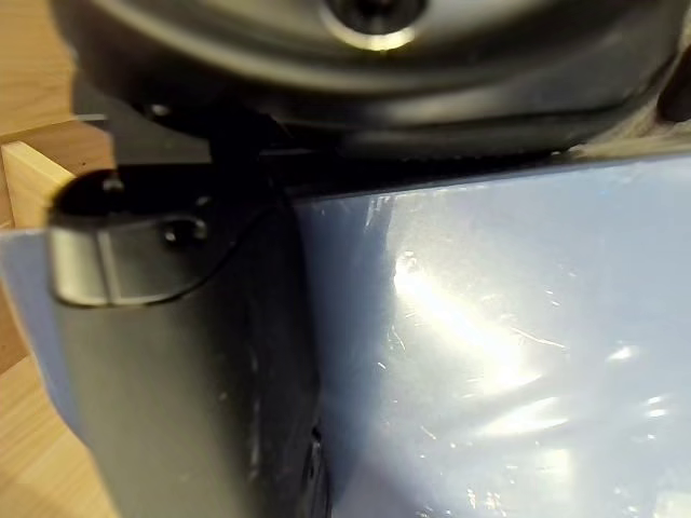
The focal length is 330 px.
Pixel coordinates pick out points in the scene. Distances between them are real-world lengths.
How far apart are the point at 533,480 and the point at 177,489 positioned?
3.19 inches

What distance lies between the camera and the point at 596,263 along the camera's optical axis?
0.07m

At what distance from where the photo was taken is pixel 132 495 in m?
0.05

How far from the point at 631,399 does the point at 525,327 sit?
0.088 ft

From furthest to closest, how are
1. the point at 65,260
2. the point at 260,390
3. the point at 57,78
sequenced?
the point at 57,78
the point at 260,390
the point at 65,260

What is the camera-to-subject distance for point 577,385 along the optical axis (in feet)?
0.25

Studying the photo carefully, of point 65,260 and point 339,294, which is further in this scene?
point 339,294

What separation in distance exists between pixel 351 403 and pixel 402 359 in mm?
21

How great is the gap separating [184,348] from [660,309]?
0.09 meters

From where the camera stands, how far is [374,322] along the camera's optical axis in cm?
8.3

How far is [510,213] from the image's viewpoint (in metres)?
0.07

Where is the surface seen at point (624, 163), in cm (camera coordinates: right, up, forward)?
(5.1, 1.9, 6.0)

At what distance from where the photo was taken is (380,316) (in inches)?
3.25

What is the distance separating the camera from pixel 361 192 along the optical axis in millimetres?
69

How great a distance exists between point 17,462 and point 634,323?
1.994 feet

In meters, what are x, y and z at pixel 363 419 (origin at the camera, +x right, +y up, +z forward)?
(0.003, -0.045, 0.093)

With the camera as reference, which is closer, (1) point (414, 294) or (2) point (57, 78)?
(1) point (414, 294)

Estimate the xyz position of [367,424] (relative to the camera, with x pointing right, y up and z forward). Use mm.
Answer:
(4, -46, 93)

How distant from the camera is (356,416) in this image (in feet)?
0.31

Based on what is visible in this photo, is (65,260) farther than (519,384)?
No

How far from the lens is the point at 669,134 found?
0.202 feet

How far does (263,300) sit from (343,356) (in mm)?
36

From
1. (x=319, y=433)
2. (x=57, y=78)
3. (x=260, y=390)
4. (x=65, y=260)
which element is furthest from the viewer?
(x=57, y=78)
